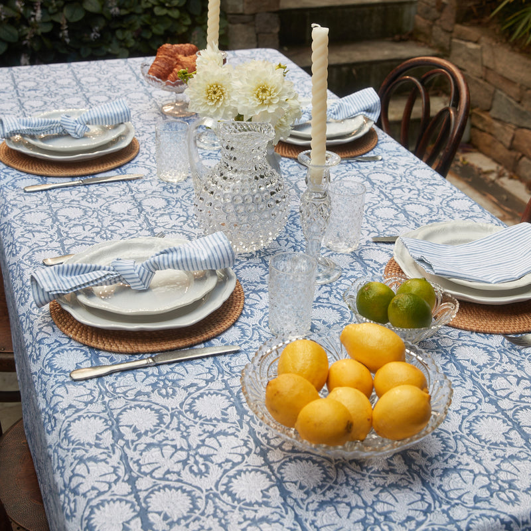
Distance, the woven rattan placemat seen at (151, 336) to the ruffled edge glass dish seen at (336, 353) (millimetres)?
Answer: 262 millimetres
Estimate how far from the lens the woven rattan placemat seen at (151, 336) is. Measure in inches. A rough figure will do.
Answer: 54 inches
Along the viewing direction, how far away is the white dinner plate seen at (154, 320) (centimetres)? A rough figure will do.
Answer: 138 centimetres
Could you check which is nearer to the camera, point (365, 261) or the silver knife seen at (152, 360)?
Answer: the silver knife seen at (152, 360)
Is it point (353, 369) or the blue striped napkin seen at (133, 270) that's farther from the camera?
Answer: the blue striped napkin seen at (133, 270)
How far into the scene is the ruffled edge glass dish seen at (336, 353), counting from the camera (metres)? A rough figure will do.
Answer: 1.31 metres
